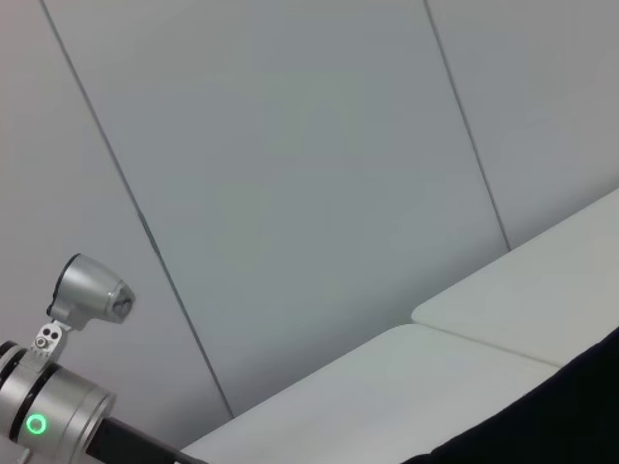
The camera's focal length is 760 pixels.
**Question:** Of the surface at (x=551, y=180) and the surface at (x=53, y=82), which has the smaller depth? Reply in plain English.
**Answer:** The closer one is the surface at (x=53, y=82).

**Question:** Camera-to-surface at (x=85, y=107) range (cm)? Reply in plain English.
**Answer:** Somewhere near 76.4 centimetres.

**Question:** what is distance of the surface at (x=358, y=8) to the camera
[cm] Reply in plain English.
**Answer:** Depth: 84.7 centimetres.

